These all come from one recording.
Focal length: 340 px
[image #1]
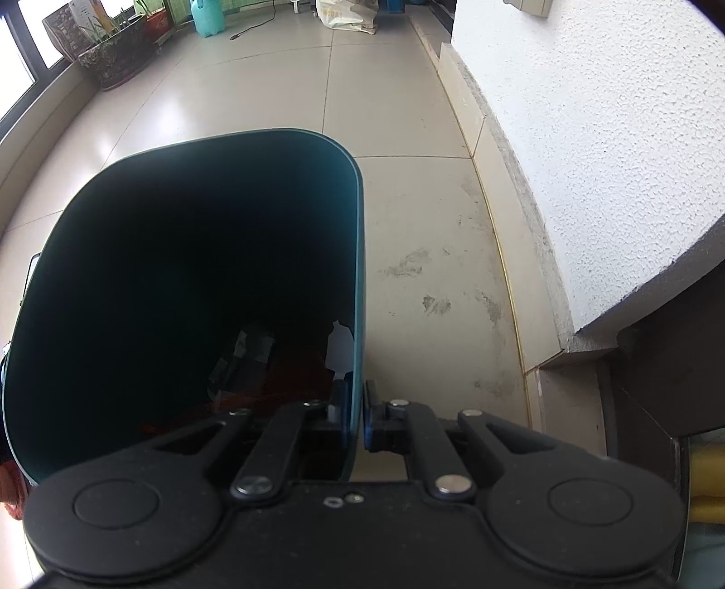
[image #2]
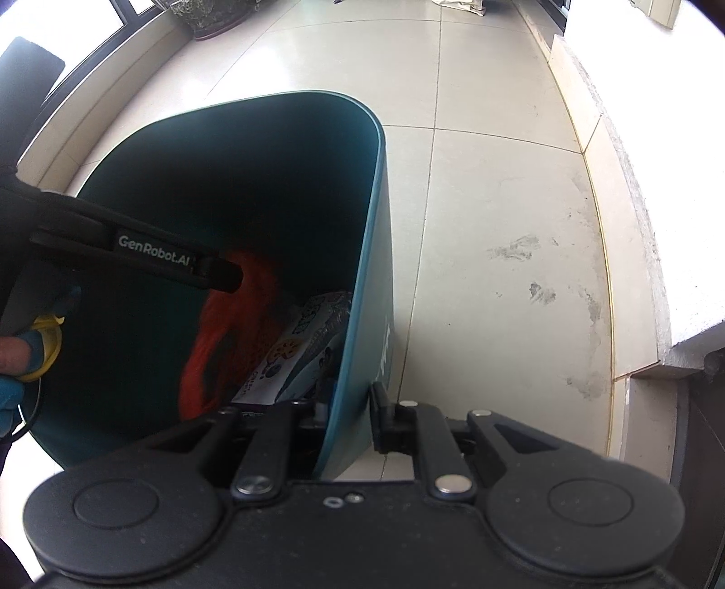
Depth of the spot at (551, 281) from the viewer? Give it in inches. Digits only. 15.9
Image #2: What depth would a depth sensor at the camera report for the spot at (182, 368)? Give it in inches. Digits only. 10.3
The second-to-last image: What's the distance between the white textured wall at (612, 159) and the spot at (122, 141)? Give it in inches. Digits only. 40.5
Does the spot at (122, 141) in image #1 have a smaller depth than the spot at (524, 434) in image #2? no
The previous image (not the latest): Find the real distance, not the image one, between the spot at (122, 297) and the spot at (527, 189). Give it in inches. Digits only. 18.8
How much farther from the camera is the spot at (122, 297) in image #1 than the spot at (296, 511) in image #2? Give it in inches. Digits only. 6.6
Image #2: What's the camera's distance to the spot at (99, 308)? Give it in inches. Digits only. 7.2
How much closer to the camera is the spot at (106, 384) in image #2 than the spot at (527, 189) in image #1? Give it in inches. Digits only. 8.7
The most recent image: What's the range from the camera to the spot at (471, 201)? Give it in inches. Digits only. 18.3
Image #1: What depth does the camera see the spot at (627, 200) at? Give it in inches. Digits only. 8.5
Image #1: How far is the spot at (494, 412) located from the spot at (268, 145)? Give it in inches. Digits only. 14.8
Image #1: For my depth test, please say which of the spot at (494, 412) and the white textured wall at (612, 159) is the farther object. spot at (494, 412)
